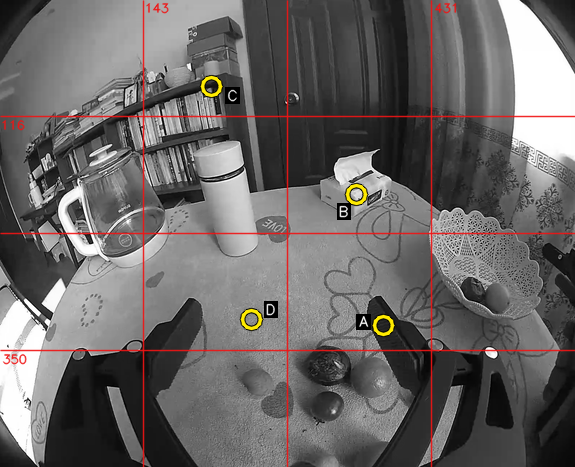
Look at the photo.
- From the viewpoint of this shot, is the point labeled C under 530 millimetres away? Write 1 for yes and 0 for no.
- 0
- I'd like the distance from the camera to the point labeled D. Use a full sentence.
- From where the picture was taken, the point labeled D is about 242 millimetres away.
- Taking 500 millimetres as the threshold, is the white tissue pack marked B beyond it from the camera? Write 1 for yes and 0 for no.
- 0
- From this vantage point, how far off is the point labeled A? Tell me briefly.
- The point labeled A sits 90 millimetres from the camera.
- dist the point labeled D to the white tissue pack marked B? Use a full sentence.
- Measured point to point, the point labeled D and the white tissue pack marked B are 270 millimetres apart.
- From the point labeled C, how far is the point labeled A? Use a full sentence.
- The direct distance between the point labeled C and the point labeled A works out to 1105 millimetres.
